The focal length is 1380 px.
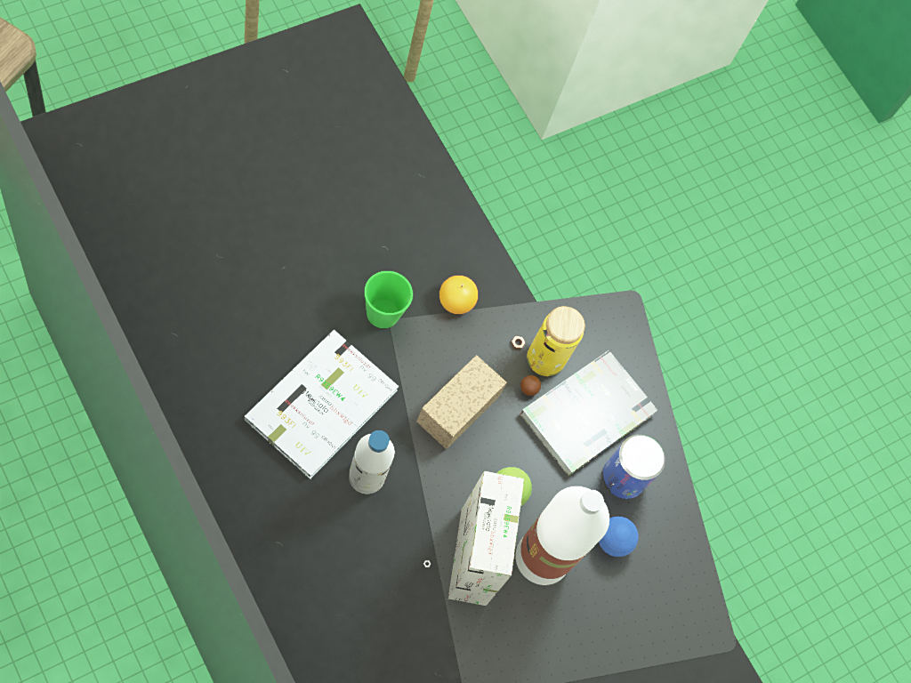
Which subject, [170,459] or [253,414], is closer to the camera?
[170,459]

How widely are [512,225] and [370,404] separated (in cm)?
104.2

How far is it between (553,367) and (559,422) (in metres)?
0.090

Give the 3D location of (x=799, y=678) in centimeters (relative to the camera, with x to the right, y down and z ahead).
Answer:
(70.4, 69.1, 282.4)

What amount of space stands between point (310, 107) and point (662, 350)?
1061 millimetres

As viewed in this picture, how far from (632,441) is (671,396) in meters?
0.912

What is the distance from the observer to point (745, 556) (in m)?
2.910

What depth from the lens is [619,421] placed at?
88.38 inches

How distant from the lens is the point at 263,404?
2.164 meters

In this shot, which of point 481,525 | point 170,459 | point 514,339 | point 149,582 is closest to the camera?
point 170,459

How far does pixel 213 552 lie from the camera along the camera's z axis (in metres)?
1.755

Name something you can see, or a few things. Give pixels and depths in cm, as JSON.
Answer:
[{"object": "can", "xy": [633, 466], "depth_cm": 212.3}]

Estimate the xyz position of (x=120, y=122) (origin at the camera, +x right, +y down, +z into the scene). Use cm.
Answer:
(-56.8, -37.2, 233.9)

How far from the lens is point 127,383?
1863 millimetres

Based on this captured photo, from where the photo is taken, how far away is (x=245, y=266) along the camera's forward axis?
2.272 meters

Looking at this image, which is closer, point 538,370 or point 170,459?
point 170,459

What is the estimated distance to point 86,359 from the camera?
228.7 centimetres

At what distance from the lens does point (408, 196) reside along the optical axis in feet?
7.785
